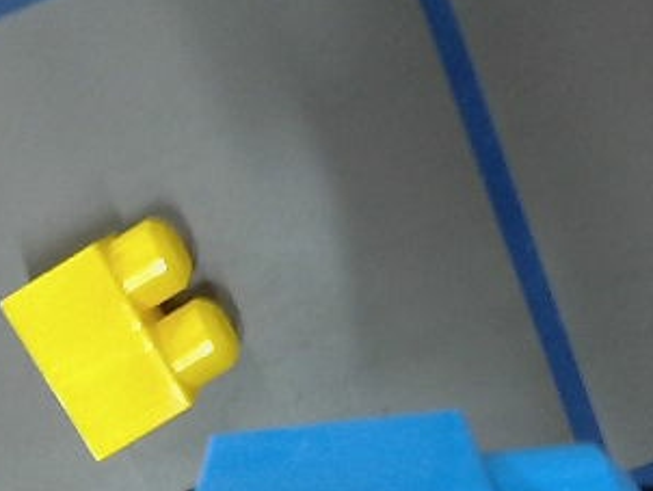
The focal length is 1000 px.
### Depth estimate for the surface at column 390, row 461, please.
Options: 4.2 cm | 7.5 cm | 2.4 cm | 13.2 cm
13.2 cm

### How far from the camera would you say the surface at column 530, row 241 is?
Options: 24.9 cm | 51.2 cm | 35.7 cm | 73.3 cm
35.7 cm

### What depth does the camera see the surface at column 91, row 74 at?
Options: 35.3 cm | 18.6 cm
35.3 cm

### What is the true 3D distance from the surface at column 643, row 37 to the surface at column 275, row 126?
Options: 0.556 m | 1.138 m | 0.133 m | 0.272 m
0.133 m

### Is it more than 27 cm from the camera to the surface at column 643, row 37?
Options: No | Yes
Yes

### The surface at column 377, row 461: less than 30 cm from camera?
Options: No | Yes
Yes

